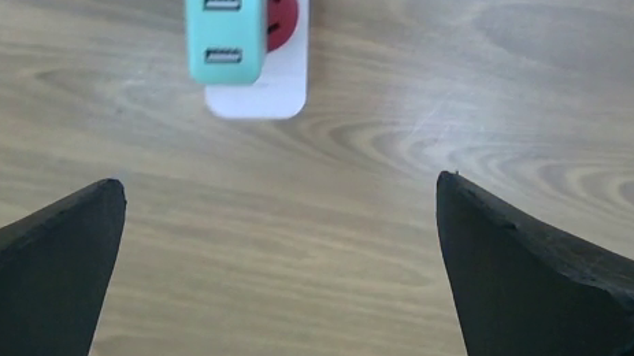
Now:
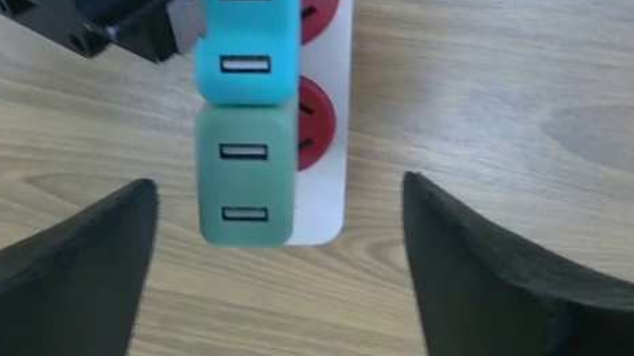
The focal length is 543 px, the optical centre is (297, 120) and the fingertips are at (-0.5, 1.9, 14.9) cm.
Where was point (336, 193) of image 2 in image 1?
[299, 73]
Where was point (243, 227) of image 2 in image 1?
[221, 69]
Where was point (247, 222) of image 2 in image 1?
[225, 64]
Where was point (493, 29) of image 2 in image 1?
out of view
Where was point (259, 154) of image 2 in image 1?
[234, 6]
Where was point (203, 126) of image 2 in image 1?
out of view
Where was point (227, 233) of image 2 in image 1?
[209, 74]
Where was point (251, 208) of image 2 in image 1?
[228, 51]
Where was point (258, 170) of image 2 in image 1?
[234, 19]
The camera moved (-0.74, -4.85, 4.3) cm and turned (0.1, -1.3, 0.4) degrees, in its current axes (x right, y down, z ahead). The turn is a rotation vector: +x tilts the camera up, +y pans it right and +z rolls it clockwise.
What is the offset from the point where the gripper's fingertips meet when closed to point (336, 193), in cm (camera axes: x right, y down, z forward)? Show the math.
Match in image 1: (299, 73)
Lens distortion: small
With the camera's turn undone = (299, 73) rotated by (-0.1, 1.3, -0.4) degrees = (311, 74)
Disparity in y = 74 - 193 = -119 px
Pixels from centre = 74 - 120 = -46 px
Depth = (focal length · move down - pixels from centre · move ahead) / disparity = (543 · (-4.85) - (-46) · 4.3) / (-119) = (-2633.55 - (-197.8)) / (-119) = -2435.75 / (-119) = 20.5 cm
Right of the camera = (x - centre x) · depth / focal length = (336 - 297) · 20.5 / 543 = 1.5 cm
Down from the camera = (y - centre y) · depth / focal length = (193 - 120) · 20.5 / 543 = 2.8 cm
Offset = (right, down, depth) - fingertips = (1.5, 2.8, 20.5) - (-0.5, 1.9, 14.9) = (2.0, 0.9, 5.6) cm
Is that point where the fingertips would close? no
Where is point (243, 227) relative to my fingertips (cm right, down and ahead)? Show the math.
Match in image 1: (221, 69)
Lens distortion: small
With the camera's turn undone = (221, 69) rotated by (-0.1, 1.3, -0.4) degrees = (233, 71)
Disparity in y = 71 - 227 = -156 px
Pixels from centre = 71 - 120 = -49 px
Depth = (focal length · move down - pixels from centre · move ahead) / disparity = (543 · (-4.85) - (-49) · 4.3) / (-156) = (-2633.55 - (-210.7)) / (-156) = -2422.85 / (-156) = 15.5 cm
Right of the camera = (x - centre x) · depth / focal length = (243 - 297) · 15.5 / 543 = -1.5 cm
Down from the camera = (y - centre y) · depth / focal length = (227 - 120) · 15.5 / 543 = 3.1 cm
Offset = (right, down, depth) - fingertips = (-1.5, 3.1, 15.5) - (-0.5, 1.9, 14.9) = (-1.0, 1.2, 0.6) cm
Is that point where the fingertips would close? maybe
